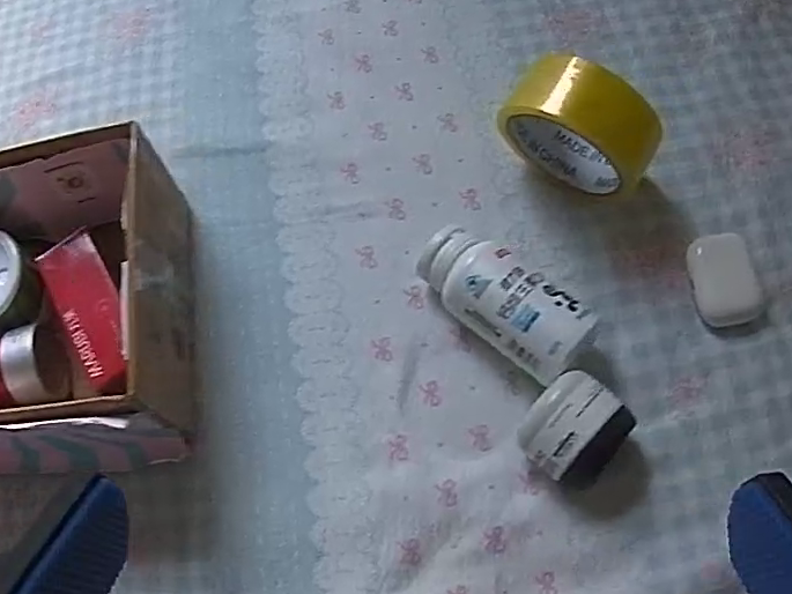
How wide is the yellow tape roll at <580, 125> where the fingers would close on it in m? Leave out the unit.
0.091
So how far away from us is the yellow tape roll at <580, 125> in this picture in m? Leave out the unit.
0.378
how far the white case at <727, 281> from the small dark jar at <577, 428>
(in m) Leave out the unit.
0.144
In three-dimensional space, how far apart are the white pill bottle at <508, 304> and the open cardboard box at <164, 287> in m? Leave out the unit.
0.195
